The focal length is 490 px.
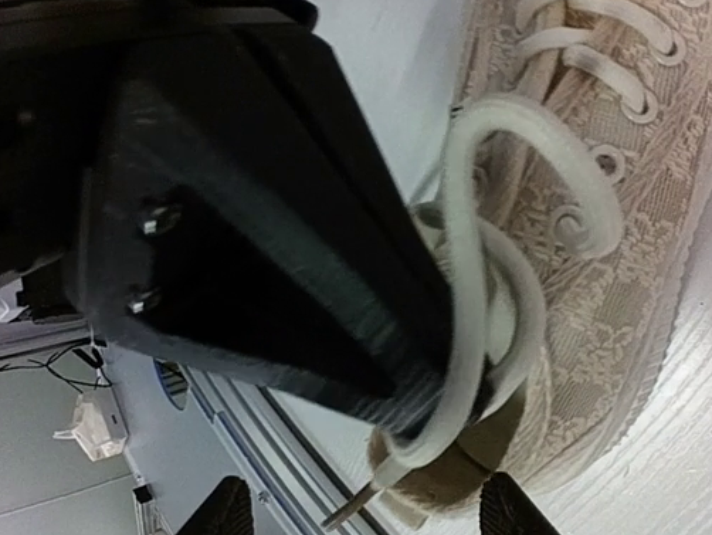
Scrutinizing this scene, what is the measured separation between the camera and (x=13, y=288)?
1.157ft

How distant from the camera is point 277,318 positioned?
0.305 feet

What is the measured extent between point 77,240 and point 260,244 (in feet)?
0.134

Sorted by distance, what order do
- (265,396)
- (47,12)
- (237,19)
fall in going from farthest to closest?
(265,396) → (237,19) → (47,12)

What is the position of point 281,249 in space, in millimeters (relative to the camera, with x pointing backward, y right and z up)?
(-71, -11, 3)

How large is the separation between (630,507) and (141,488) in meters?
0.781

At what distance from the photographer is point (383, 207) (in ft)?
0.257

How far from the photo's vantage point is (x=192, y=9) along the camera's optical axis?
0.239ft

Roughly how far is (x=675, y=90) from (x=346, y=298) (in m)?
0.083

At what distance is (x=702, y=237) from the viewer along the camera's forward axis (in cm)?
12.8

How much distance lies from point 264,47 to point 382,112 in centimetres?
15.2

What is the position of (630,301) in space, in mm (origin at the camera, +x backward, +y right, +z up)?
(-99, 62, -8)

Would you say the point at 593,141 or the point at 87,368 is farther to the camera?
the point at 87,368

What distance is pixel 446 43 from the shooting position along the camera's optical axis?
7.39 inches

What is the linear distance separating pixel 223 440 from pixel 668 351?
0.360 m

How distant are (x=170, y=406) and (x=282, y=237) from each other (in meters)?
0.509

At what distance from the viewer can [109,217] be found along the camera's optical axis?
2.98 inches

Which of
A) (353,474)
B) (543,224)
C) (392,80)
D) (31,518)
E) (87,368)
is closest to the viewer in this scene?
(543,224)

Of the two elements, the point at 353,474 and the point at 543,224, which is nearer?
the point at 543,224

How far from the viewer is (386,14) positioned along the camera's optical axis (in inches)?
8.16

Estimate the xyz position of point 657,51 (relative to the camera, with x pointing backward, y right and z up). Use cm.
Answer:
(-8.6, 6.6, 4.7)

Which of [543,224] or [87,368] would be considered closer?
[543,224]

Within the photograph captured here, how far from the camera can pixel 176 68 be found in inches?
2.45
